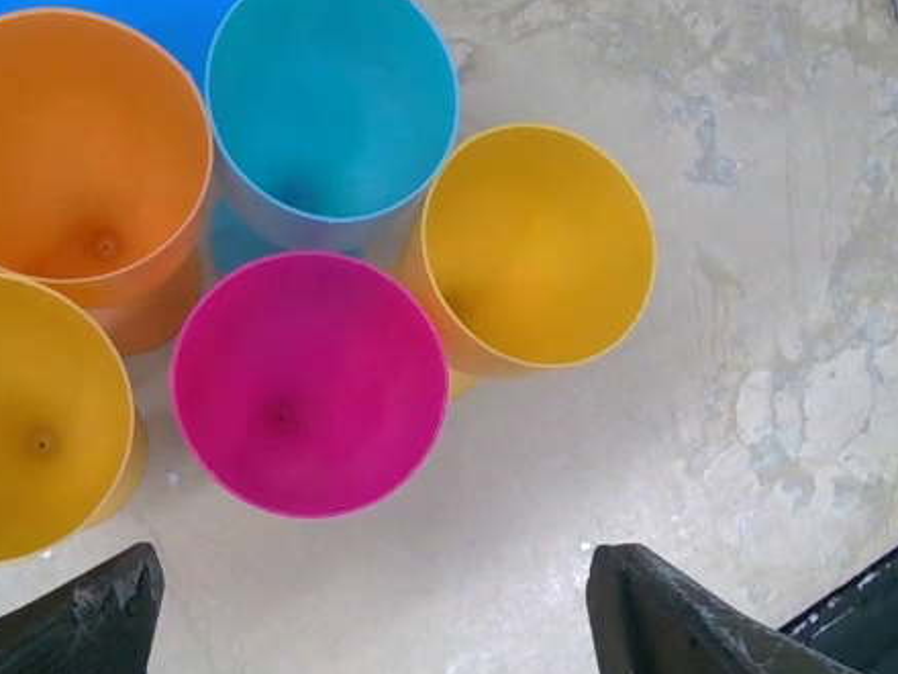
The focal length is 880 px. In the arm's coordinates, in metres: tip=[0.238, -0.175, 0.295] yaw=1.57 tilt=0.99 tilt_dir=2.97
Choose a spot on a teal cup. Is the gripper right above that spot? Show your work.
Teal cup: at (333, 97)
Spot straight below the gripper: (272, 542)
Gap right in the image: about 0.011 m
Gap up in the image: about 0.172 m
Image right, in the arm's axes = (cos(yaw), sin(yaw)) = (cos(1.57), sin(1.57)) = (0.001, 1.000)
Image up, in the arm's axes = (-sin(yaw), cos(yaw)) = (-1.000, 0.001)
Move = gap right * image right + gap up * image up = 0.011 * (0.001, 1.000) + 0.172 * (-1.000, 0.001) = (-0.172, 0.011) m
Target = tip + move = (0.238, -0.175) + (-0.172, 0.011) = (0.066, -0.164) m
Length of the move = sqrt((-0.172)^2 + 0.011^2) = 0.172 m
Lined up (within 0.02 m)? 0.172 >= 0.02, so no
